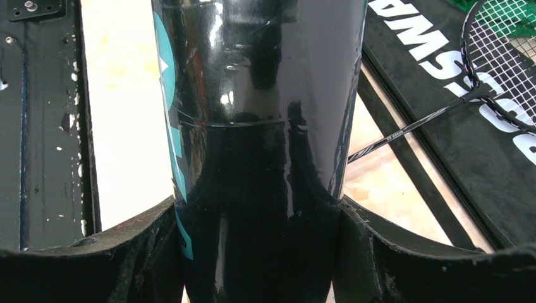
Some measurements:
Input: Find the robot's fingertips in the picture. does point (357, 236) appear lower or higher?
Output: lower
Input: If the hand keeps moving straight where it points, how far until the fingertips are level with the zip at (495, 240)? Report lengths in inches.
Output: 1.1 in
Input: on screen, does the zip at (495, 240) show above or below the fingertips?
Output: below
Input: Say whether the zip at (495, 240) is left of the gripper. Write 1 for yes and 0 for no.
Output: 0
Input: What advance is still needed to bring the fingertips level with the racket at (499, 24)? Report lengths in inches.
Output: 9.9 in
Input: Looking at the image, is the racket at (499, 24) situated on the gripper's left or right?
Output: right
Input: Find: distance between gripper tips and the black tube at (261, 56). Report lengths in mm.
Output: 95 mm
